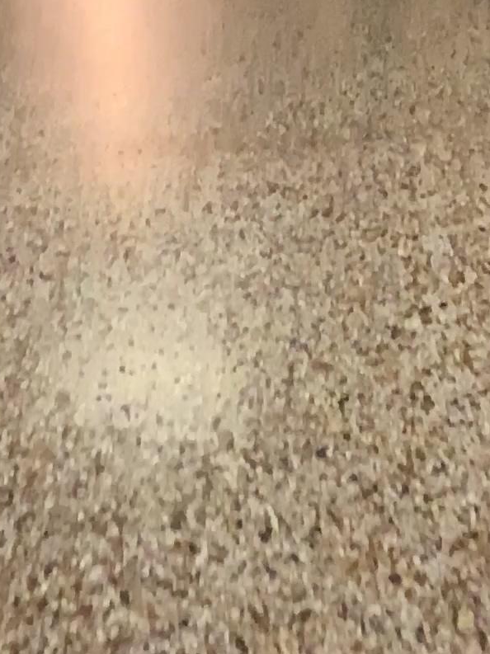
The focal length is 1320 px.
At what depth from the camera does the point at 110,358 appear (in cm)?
267

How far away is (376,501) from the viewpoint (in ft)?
7.39

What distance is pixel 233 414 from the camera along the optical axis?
2.49 metres

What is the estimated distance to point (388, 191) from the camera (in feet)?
11.1

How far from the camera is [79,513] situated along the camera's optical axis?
7.28ft

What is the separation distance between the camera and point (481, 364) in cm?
263

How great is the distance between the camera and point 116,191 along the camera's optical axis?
344 centimetres

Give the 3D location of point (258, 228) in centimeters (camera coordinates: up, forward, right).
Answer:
(24, 321, 3)

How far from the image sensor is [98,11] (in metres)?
4.85

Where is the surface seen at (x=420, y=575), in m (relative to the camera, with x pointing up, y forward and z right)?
(-0.39, 2.08, 0.27)

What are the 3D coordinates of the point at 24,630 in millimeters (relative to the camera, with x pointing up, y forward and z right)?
(-457, 1968, -333)

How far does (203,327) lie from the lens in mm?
2782
